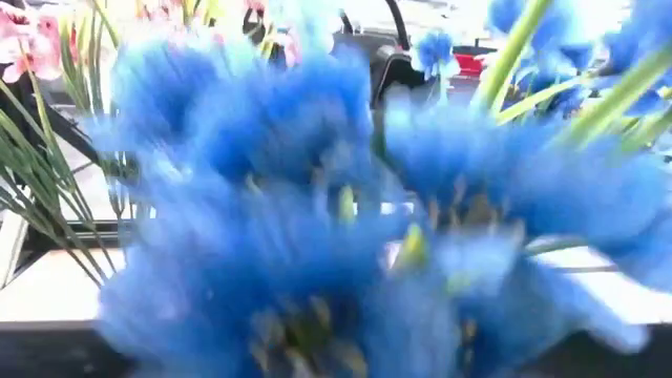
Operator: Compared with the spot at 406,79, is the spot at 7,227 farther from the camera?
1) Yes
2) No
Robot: 1
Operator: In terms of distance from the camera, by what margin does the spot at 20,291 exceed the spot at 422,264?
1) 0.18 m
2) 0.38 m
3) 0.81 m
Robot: 2
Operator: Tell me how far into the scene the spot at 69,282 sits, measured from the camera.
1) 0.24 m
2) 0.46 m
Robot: 2
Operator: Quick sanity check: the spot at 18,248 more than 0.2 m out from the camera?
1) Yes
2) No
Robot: 1
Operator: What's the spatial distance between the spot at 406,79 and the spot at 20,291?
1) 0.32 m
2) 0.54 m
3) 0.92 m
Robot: 2
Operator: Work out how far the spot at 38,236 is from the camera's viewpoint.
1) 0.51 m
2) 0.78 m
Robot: 1
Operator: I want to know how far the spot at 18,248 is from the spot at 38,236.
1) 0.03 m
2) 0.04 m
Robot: 2
